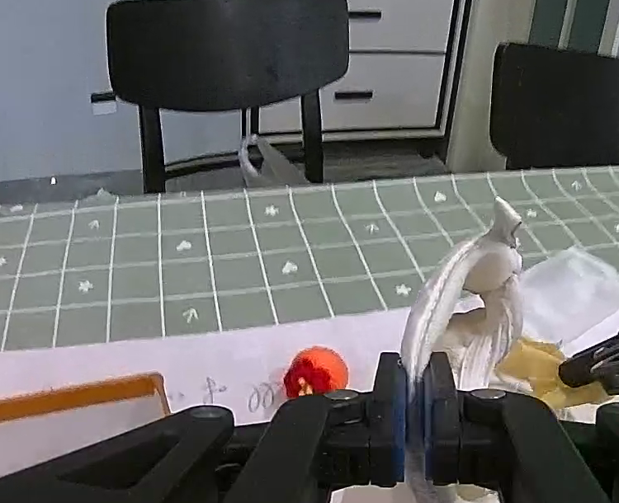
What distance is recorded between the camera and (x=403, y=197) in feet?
2.221

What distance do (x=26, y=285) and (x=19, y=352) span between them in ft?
0.279

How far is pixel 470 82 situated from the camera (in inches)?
82.42

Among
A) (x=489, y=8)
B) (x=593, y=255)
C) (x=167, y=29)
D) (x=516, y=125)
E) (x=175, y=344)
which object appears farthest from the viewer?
(x=489, y=8)

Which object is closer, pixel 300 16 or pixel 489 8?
pixel 300 16

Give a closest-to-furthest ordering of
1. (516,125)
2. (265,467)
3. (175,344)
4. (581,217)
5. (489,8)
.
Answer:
(265,467)
(175,344)
(581,217)
(516,125)
(489,8)

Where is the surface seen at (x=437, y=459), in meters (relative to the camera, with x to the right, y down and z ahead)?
(0.022, 0.038, 0.105)

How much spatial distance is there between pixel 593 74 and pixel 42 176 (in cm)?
184.3

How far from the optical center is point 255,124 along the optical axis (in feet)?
7.077

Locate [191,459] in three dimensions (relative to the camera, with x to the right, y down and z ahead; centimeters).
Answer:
(-1.7, 2.9, 8.2)

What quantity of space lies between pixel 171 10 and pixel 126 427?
0.749m

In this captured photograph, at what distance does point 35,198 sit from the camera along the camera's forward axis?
6.487ft

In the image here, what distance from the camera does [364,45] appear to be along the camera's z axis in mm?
2049

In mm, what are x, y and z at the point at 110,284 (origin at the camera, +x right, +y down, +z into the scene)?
(-182, 31, 538)

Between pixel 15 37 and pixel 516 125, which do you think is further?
pixel 15 37

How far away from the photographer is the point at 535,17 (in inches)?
71.79

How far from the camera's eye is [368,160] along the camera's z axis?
7.479 ft

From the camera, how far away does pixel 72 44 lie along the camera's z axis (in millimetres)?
1786

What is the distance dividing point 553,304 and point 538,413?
1.541ft

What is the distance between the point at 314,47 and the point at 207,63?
0.628ft

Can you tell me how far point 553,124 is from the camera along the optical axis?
31.27 inches

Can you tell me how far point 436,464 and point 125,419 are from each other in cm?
24.4
